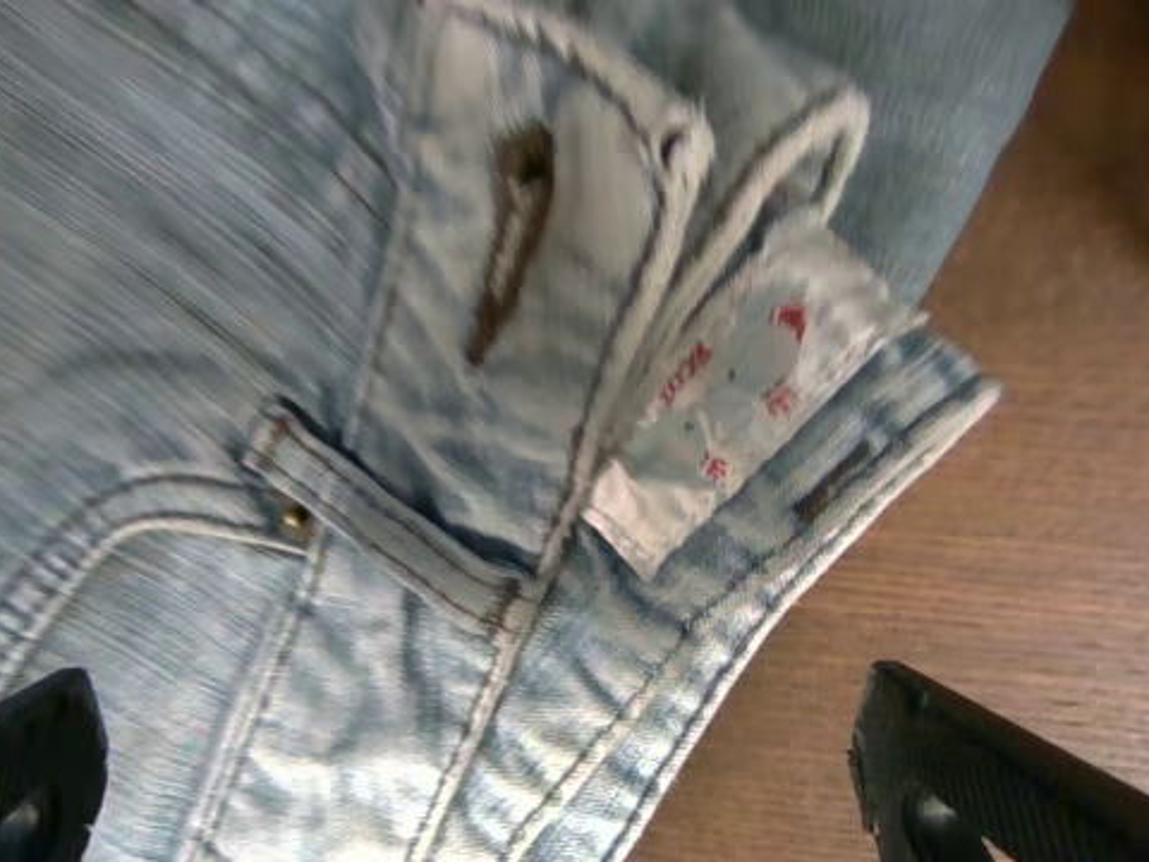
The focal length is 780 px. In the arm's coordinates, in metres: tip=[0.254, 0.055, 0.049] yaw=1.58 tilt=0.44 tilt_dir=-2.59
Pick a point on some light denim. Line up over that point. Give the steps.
Light denim: pixel (108, 334)
Going straight down, the gripper lands at: (508, 655)
Error right in the picture ≈ -0.070 m
Error up in the picture ≈ 0.047 m
Picture right, in the arm's axes = (cos(yaw), sin(yaw)) = (cos(1.58), sin(1.58)) = (-0.009, 1.000)
Picture up, in the arm's axes = (-sin(yaw), cos(yaw)) = (-1.000, -0.009)
Move = error right · picture right + error up · picture up = -0.070 · (-0.009, 1.000) + 0.047 · (-1.000, -0.009) = (-0.046, -0.070) m
Goal = tip + move = (0.254, 0.055) + (-0.046, -0.070) = (0.208, -0.015) m
Length of the move = √((-0.046)² + (-0.070)²) = 0.084 m
Lined up before moving (within 0.02 m)? 0.084 ≥ 0.02, so no
